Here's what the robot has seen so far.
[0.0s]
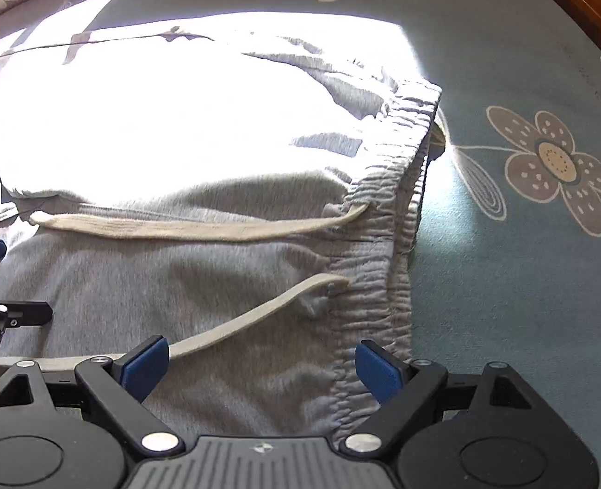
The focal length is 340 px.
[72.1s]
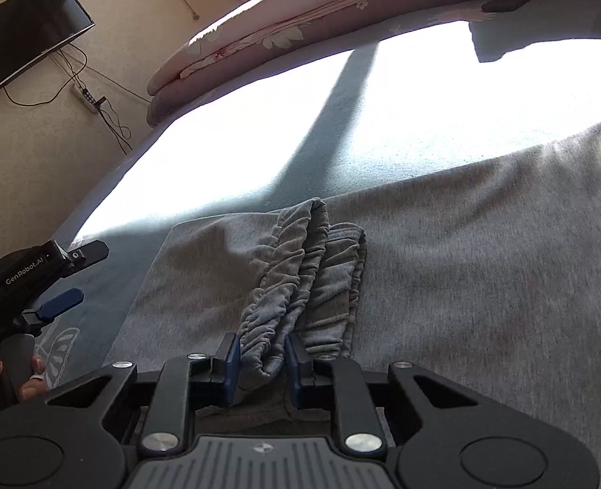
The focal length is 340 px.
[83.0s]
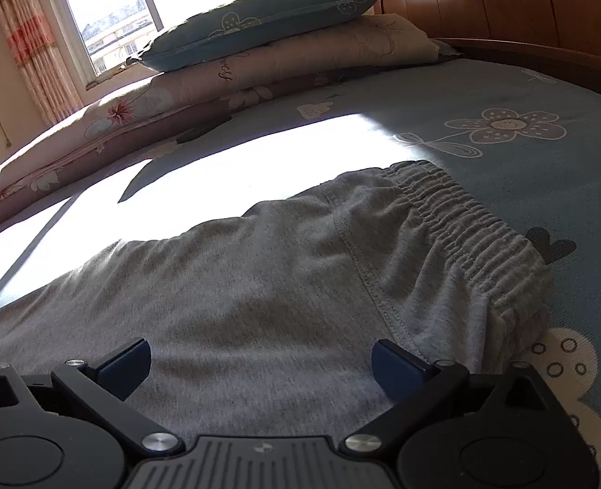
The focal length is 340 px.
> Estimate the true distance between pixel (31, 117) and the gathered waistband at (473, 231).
3.043 m.
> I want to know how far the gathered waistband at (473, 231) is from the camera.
0.159 m.
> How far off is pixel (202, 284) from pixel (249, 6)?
0.849 m.
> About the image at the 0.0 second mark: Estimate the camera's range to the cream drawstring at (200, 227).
0.215 m.
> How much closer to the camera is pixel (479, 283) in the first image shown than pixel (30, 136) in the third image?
1.796 m.
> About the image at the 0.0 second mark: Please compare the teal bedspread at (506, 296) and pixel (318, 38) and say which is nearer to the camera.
The teal bedspread at (506, 296).
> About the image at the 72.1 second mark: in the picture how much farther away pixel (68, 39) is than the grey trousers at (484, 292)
1.067 m.
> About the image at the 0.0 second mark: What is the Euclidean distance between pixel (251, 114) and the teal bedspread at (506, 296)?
0.240 m.
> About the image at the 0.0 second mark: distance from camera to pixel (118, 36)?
0.340 m.
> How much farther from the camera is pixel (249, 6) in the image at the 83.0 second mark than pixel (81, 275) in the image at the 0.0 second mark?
0.547 m.
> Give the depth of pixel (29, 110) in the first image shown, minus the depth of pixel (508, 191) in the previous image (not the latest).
0.100 m.
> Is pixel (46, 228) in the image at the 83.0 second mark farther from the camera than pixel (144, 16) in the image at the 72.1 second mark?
No.
